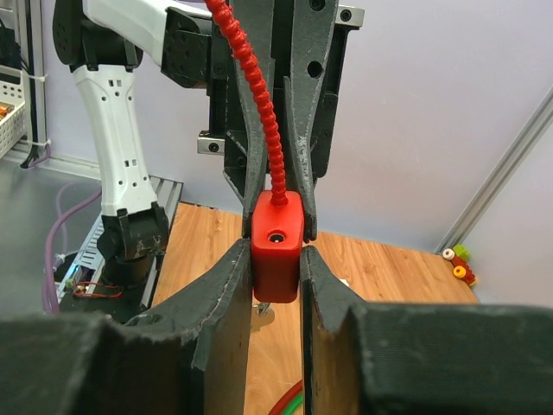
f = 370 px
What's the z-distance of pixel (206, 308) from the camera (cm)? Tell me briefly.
About 8.3 centimetres from the camera.
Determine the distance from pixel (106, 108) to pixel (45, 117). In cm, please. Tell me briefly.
approx 35.9 centimetres
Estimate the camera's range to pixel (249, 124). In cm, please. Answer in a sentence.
Its depth is about 16.4 centimetres.
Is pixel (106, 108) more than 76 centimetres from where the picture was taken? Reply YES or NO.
NO
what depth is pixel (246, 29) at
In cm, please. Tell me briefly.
Depth: 17.1 centimetres.
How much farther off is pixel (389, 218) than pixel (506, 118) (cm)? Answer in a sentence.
Pixel (389, 218) is 14.7 centimetres farther back.
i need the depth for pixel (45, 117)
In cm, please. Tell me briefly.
About 74.5 centimetres.
